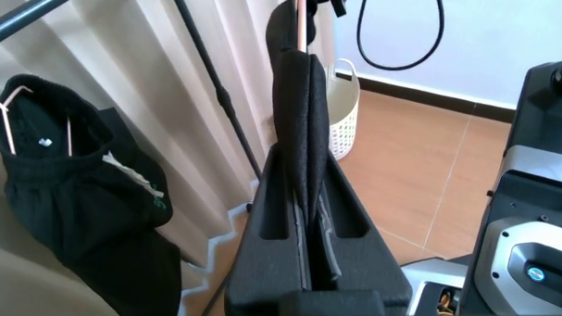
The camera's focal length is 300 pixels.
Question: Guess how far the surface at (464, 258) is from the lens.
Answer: about 101.3 centimetres

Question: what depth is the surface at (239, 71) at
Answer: about 117.1 centimetres

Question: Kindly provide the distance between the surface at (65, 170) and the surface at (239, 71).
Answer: about 82.7 centimetres

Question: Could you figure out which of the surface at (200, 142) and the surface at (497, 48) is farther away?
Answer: the surface at (497, 48)

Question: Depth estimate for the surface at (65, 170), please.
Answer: about 44.1 centimetres

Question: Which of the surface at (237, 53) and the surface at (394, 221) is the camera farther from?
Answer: the surface at (394, 221)

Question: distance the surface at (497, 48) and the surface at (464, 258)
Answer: about 93.6 centimetres

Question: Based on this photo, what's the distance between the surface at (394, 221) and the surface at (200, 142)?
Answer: about 91.1 centimetres

